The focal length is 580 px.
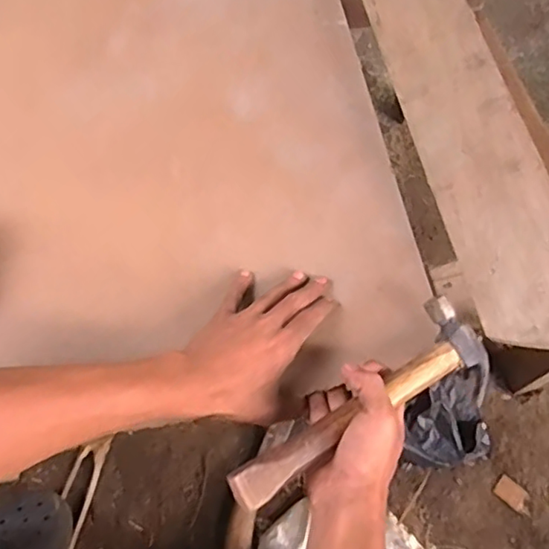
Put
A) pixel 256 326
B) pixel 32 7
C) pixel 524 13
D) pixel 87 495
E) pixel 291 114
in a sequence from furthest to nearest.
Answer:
pixel 524 13, pixel 87 495, pixel 32 7, pixel 291 114, pixel 256 326

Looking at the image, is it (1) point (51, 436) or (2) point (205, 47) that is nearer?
(1) point (51, 436)

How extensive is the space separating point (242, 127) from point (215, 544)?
1.762 ft

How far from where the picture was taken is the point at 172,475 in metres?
0.817

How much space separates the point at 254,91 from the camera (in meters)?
0.661

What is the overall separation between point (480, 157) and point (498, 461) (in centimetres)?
48.2

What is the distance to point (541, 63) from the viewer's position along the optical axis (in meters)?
1.163

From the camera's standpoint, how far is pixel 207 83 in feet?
2.198

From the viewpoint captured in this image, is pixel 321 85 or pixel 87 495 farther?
pixel 87 495

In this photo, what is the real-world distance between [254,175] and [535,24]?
92.1 centimetres

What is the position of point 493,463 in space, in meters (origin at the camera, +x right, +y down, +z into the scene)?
(0.313, 0.269, 0.828)

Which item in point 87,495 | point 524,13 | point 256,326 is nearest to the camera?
point 256,326

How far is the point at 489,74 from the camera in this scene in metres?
0.582

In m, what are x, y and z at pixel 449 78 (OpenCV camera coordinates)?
(0.182, -0.204, 0.603)

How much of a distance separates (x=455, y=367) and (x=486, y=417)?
40.8 cm

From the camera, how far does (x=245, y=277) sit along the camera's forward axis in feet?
1.852

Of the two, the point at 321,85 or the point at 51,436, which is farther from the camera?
the point at 321,85

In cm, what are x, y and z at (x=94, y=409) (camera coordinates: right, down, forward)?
(-11.9, 8.9, 38.3)

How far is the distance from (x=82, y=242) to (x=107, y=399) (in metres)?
0.257

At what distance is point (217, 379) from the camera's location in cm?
45.8

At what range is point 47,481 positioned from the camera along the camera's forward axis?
0.817 metres

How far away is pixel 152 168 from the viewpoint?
633 mm

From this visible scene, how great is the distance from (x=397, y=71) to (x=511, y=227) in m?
0.229
